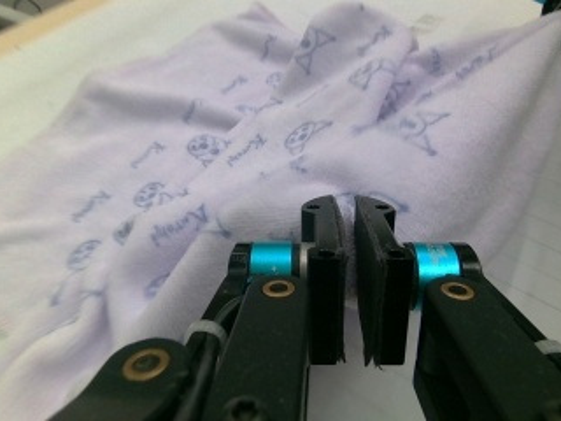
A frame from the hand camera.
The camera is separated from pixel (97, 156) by 11 inches.
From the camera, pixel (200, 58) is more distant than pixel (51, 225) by 4 inches.
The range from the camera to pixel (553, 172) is 10 inches.
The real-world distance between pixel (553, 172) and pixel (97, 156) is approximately 13 inches.
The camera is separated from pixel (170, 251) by 7 inches.
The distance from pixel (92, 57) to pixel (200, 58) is 4 inches.
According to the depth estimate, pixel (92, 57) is 14 inches from the camera.
